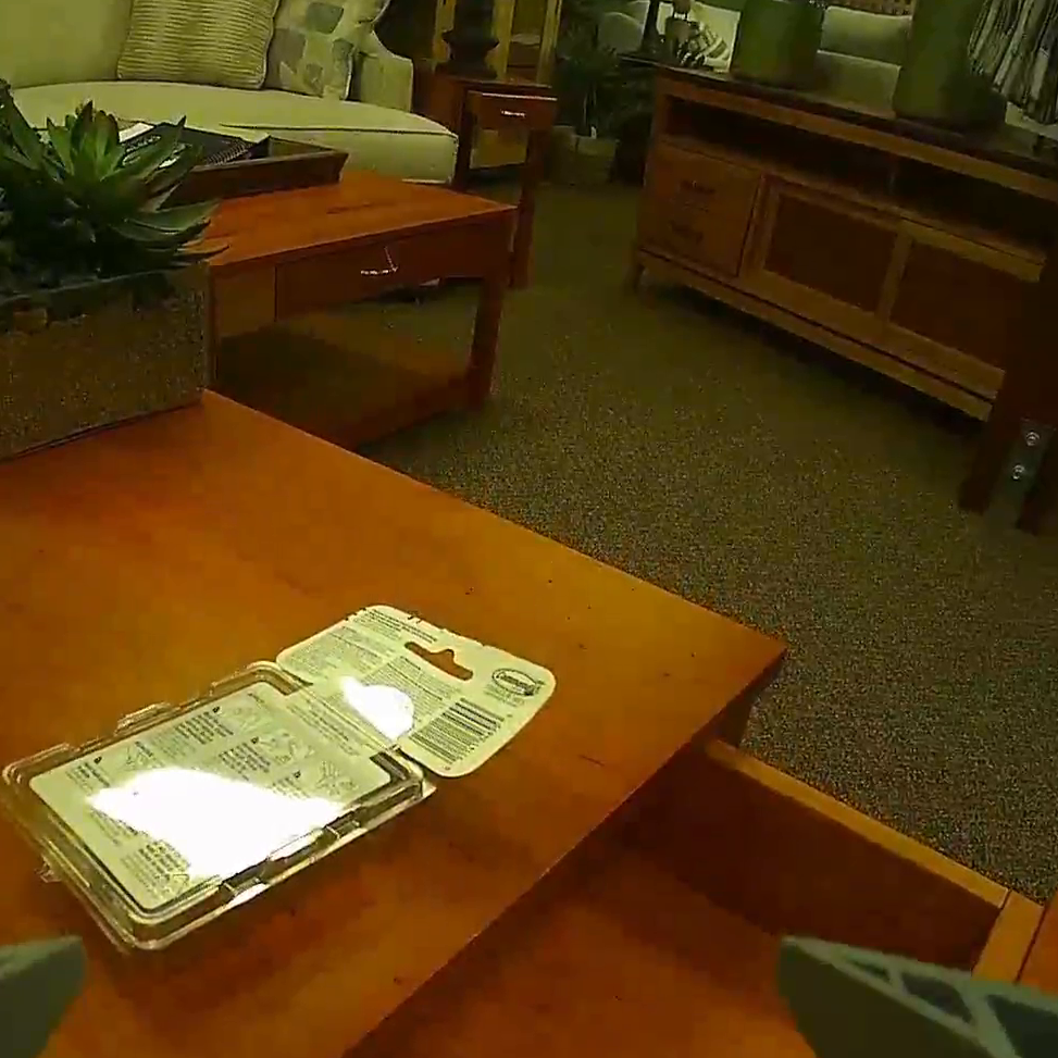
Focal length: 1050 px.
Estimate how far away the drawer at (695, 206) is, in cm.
302.1
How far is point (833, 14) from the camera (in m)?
2.892
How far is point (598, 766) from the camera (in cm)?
40.6
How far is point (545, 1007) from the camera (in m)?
0.432
